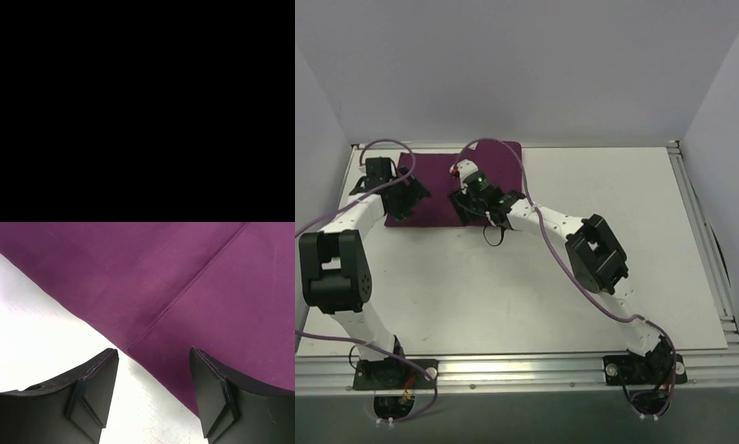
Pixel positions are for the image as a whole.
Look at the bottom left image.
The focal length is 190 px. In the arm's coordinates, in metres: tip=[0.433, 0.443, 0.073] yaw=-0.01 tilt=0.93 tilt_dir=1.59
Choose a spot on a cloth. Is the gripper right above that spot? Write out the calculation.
Cloth: at (218, 297)
Going straight down, the gripper lands at: (151, 348)
Error right in the image ≈ 0.060 m
Error up in the image ≈ 0.045 m
Image right, in the arm's axes = (cos(yaw), sin(yaw)) = (cos(-0.01), sin(-0.01)) = (1.000, -0.010)
Image up, in the arm's axes = (-sin(yaw), cos(yaw)) = (0.010, 1.000)
Move = error right × image right + error up × image up = 0.060 × (1.000, -0.010) + 0.045 × (0.010, 1.000) = (0.060, 0.044) m
New position = tip + move = (0.433, 0.443) + (0.060, 0.044) = (0.493, 0.487) m
Distance to move = √(0.060² + 0.044²) = 0.074 m
Lined up (within 0.02 m)? 0.074 ≥ 0.02, so no
